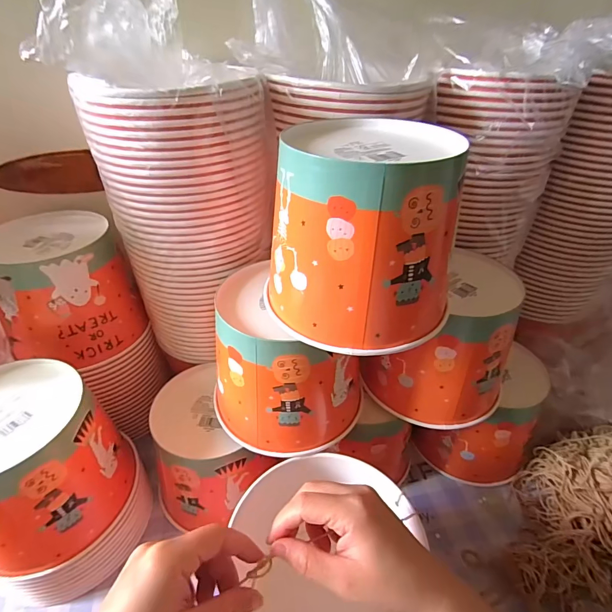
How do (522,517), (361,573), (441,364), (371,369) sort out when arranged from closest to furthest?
(361,573) → (441,364) → (371,369) → (522,517)

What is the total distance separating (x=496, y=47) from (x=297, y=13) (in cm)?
20.0

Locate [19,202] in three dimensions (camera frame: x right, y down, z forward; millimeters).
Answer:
(-393, -142, 513)

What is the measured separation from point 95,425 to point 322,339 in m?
0.239

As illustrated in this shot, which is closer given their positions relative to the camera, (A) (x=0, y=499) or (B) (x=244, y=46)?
(A) (x=0, y=499)

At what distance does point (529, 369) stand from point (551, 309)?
12.3 cm

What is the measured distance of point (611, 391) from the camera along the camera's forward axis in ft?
1.712

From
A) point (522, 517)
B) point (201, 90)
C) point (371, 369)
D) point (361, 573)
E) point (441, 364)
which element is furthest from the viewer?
point (522, 517)

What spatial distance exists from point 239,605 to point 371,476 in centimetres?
15.9

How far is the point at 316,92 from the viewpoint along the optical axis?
1.082 feet

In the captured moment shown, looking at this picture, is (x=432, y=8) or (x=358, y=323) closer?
(x=358, y=323)

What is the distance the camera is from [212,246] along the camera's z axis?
0.379m

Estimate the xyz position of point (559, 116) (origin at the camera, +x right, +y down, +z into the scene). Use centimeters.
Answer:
(24.3, -18.2, 36.2)

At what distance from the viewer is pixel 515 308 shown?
13.30 inches

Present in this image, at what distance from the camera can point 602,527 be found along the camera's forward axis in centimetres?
39.7

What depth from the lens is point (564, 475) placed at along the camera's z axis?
0.439m

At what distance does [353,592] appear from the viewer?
0.759 feet

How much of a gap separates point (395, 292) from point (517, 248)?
0.941ft

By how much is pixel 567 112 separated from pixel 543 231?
0.165m

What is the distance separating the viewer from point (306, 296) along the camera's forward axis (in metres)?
0.275

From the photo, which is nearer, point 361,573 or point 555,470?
point 361,573

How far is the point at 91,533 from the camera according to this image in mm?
360

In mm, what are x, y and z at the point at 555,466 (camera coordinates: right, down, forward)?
(300, 193, 453)
